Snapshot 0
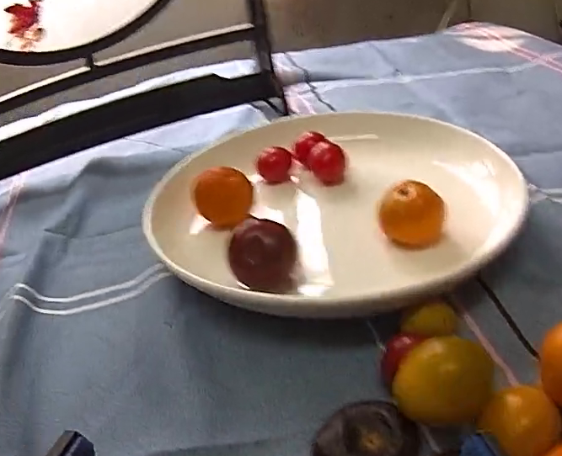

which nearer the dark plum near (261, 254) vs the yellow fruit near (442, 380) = The yellow fruit
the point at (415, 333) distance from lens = 234 mm
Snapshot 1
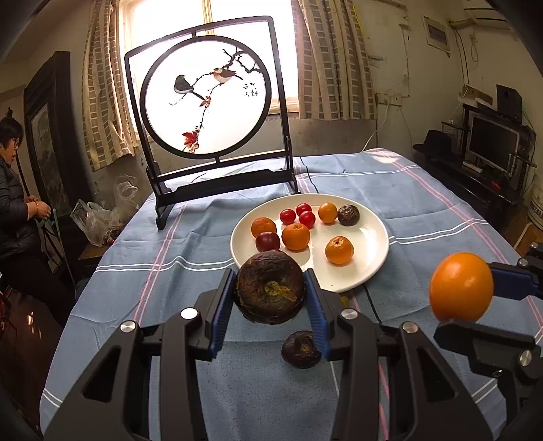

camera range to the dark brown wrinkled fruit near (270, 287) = 105 mm
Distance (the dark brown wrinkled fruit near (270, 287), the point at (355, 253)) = 246 mm
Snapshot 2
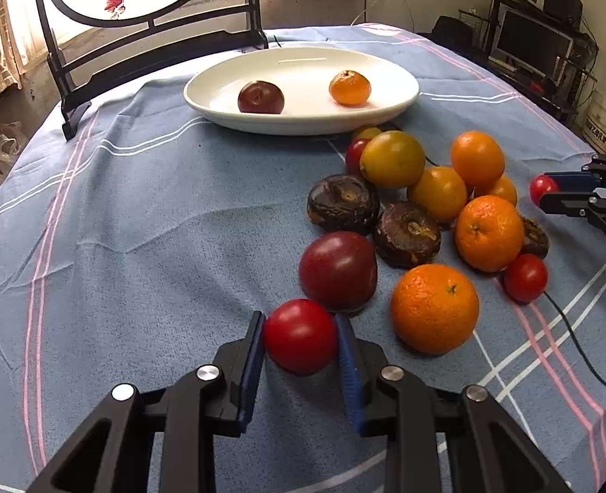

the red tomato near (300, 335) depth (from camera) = 104 mm
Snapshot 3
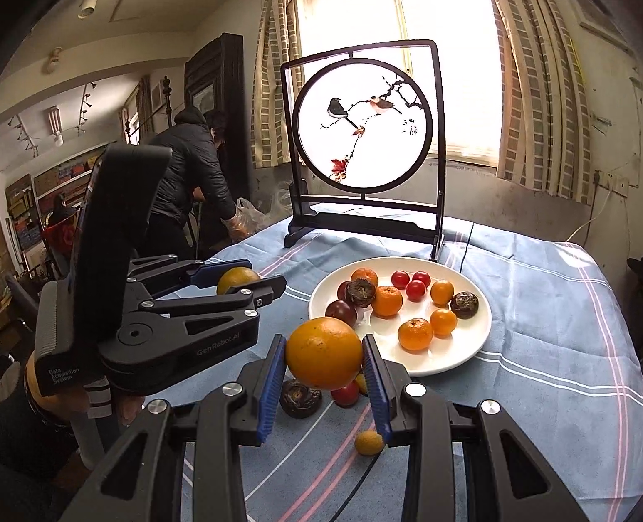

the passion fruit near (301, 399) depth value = 232 mm
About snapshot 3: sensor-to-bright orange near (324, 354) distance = 102 mm
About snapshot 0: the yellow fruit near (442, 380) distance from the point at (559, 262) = 163 mm
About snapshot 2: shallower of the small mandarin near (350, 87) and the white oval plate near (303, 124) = The white oval plate
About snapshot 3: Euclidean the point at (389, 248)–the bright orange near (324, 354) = 484 mm
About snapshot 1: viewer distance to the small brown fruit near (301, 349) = 187 mm
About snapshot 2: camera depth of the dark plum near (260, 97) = 212 mm
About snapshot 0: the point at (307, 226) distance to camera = 357 mm
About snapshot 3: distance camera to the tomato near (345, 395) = 233 mm
